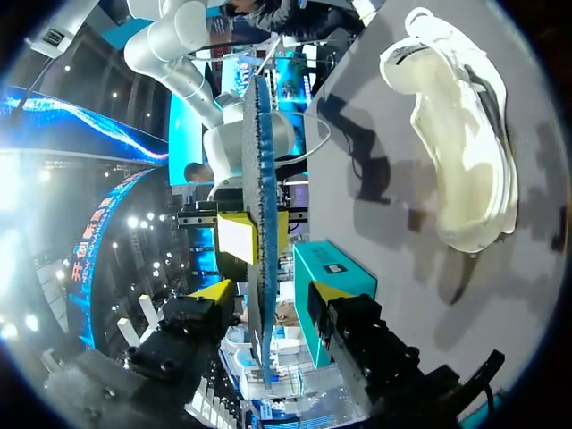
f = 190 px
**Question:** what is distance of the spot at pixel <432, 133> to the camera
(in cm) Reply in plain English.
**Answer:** The camera is separated from the spot at pixel <432, 133> by 12.5 centimeters.

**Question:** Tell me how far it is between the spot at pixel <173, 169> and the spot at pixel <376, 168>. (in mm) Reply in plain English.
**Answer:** The spot at pixel <173, 169> and the spot at pixel <376, 168> sit about 2442 millimeters from each other.

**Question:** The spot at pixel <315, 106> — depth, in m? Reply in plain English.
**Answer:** The distance between the lens and the spot at pixel <315, 106> is 0.726 meters.

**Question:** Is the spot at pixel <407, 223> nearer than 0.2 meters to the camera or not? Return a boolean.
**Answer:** false

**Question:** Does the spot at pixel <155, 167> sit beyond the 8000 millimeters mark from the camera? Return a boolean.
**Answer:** false

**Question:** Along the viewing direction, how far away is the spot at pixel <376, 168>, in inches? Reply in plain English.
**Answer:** The z-distance from the camera to the spot at pixel <376, 168> is 14.8 inches.

